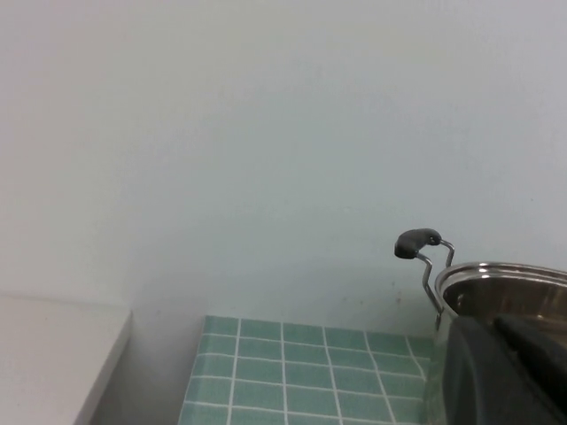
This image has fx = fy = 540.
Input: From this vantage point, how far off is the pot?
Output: 52.5 cm
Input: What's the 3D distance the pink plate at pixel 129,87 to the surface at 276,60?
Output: pink plate not found
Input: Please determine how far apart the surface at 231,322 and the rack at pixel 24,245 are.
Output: no rack in this image
